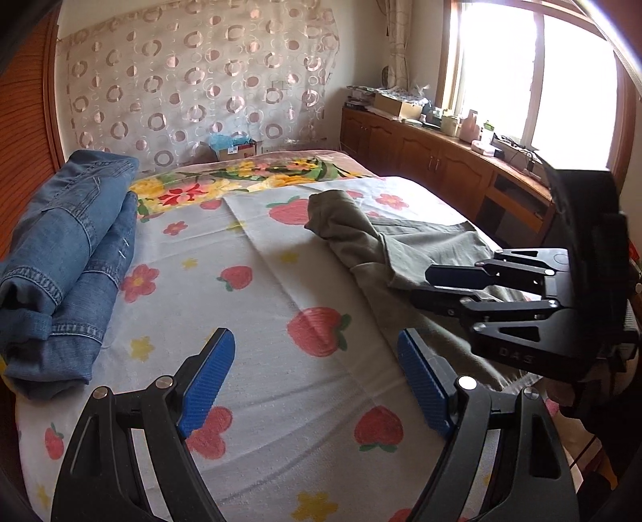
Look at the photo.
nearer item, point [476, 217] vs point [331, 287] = point [331, 287]
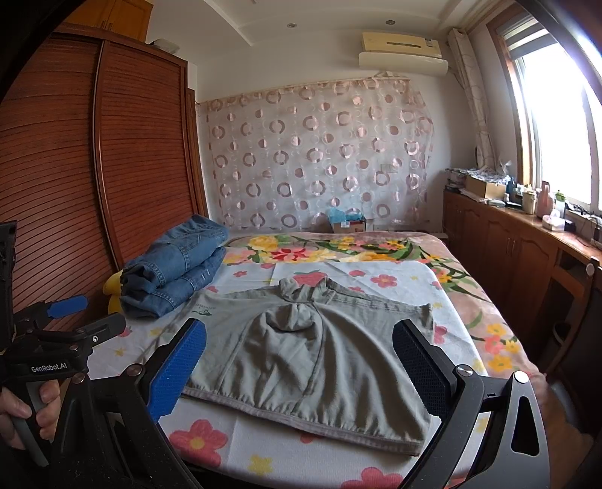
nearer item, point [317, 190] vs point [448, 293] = point [448, 293]
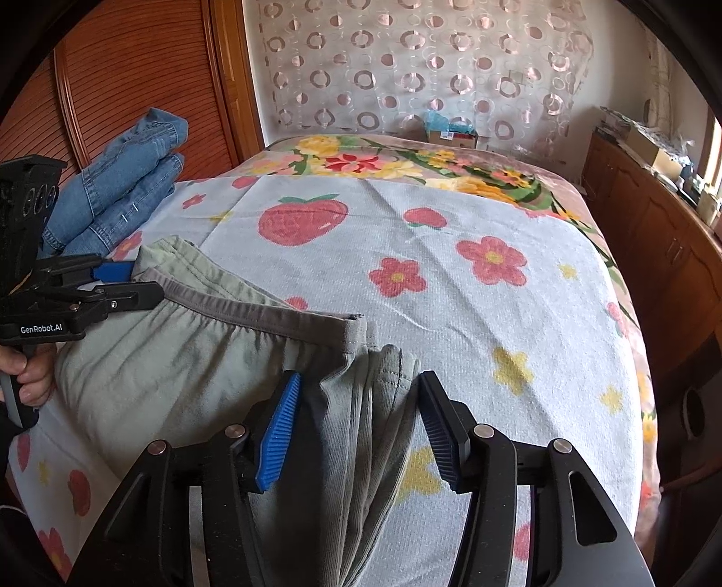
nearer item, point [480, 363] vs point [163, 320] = point [480, 363]
